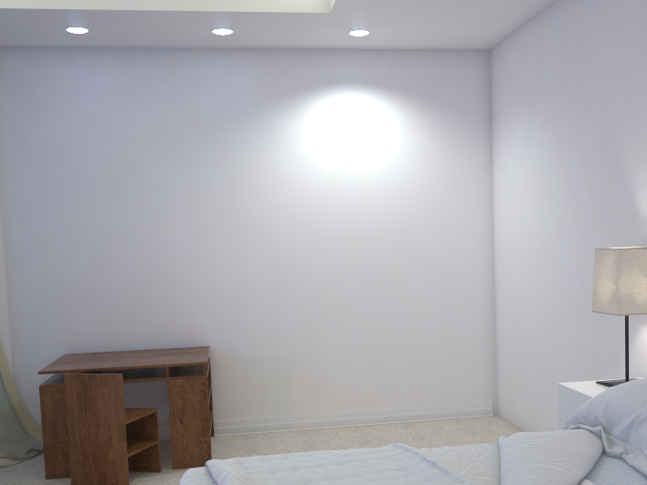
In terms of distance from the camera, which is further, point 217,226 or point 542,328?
point 217,226

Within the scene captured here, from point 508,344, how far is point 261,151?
2.06 m

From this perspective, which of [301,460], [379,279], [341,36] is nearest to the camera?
[301,460]

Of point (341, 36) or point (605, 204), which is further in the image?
point (341, 36)

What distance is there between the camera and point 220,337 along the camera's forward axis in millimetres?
5323

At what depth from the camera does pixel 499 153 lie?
17.7 ft

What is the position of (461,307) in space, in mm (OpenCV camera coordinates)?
(946, 445, 5511)

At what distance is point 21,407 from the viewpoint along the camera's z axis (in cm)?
512

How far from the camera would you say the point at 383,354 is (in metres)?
5.45

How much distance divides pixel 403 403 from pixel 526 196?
164 centimetres

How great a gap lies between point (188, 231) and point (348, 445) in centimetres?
171

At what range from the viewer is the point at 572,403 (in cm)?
328

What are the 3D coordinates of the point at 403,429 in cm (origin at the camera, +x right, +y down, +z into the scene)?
(52, 123, 523)

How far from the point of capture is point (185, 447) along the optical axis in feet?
14.9

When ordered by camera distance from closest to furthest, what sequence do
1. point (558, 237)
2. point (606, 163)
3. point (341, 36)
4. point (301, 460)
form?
point (301, 460), point (606, 163), point (558, 237), point (341, 36)

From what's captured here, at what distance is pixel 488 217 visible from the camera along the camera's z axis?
18.2ft

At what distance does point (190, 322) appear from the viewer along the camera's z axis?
530cm

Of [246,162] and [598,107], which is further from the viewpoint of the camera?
[246,162]

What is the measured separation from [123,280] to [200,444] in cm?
128

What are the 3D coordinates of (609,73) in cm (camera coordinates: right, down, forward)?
(134, -79, 381)

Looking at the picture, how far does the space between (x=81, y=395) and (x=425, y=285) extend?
2.37m

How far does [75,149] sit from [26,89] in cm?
46

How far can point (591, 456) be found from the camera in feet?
8.12
